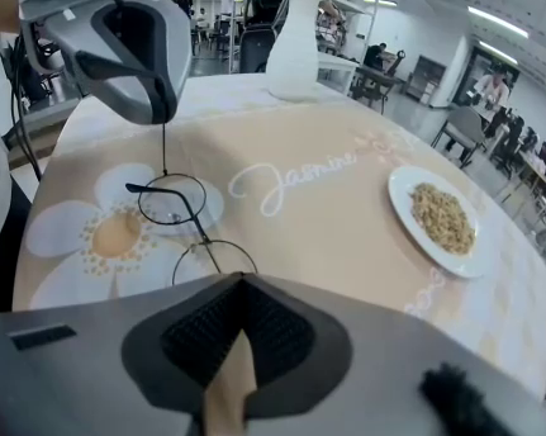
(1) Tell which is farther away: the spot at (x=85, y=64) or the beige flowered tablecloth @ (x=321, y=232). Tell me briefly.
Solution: Probably the beige flowered tablecloth @ (x=321, y=232).
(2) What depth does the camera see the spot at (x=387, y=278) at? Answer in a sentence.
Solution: It's roughly 0.144 metres from the lens.
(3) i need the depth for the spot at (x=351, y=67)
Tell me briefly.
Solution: Approximately 1.230 metres.
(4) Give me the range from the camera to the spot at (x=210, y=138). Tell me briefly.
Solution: Close to 0.213 metres.
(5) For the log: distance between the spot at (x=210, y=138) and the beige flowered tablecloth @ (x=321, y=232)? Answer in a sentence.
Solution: My estimate is 0.169 metres.
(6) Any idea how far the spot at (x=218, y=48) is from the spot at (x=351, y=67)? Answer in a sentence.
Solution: I'd say 3.490 metres.
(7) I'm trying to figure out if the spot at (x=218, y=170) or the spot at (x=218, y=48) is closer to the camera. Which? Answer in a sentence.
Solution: It looks like the spot at (x=218, y=170) is nearer.
